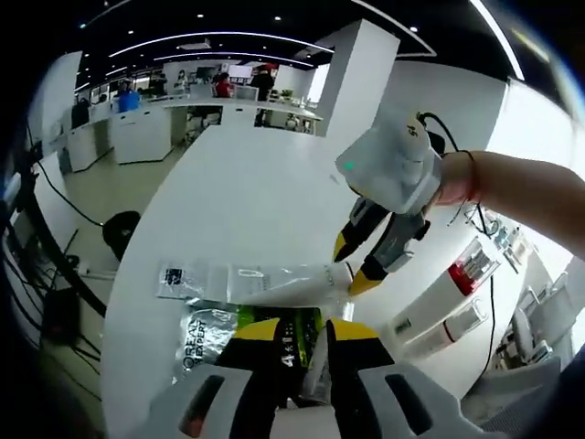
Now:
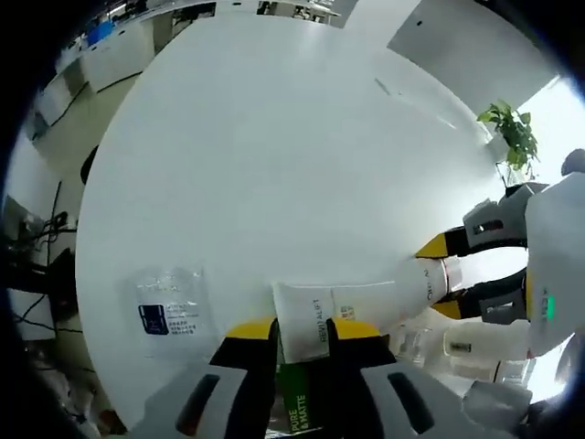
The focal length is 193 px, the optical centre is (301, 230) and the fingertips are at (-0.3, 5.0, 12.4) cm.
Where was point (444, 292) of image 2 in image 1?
[350, 280]
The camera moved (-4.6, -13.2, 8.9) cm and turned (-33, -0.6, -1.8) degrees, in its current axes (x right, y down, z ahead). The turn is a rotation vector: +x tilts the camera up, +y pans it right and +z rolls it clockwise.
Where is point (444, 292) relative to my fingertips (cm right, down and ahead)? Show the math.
In image 1: (350, 280)
Lens distortion: too large to triangulate
Depth by eye ~ 13.4 cm
Right of the camera ~ 13.1 cm
Down from the camera ~ 5.6 cm
From the fingertips = (right, down, depth) - fingertips = (13.1, 5.6, 13.4) - (-0.3, 5.0, 12.4) = (13.4, 0.6, 1.0) cm
Between the fingers? no
